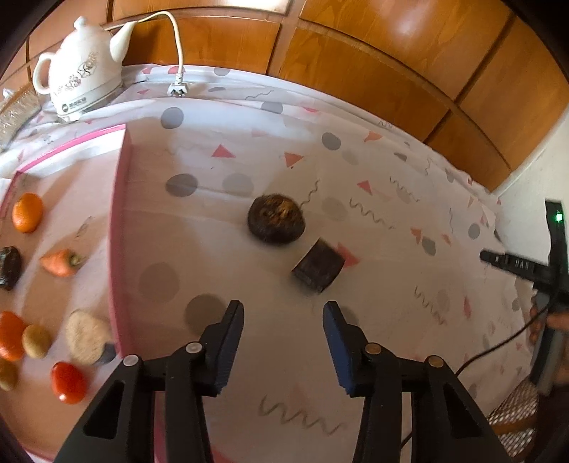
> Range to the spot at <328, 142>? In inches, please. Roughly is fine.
12 inches
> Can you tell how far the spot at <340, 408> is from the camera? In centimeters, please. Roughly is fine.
12 centimeters
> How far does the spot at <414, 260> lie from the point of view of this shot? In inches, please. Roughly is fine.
9 inches
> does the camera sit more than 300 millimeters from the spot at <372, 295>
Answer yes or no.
no
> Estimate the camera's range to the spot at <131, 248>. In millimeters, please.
139 millimeters
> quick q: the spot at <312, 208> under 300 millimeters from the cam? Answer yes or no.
yes
